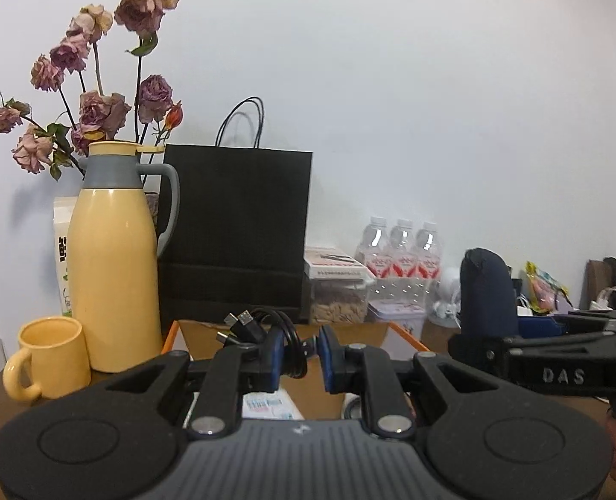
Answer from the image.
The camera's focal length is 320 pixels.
farther object (pixel (243, 197) | pixel (361, 89)): pixel (361, 89)
more distant of pixel (337, 76) / pixel (513, 442): pixel (337, 76)
3D dist pixel (253, 373) to pixel (243, 197): 17.5 in
which farther pixel (468, 11) vs pixel (253, 373): pixel (468, 11)
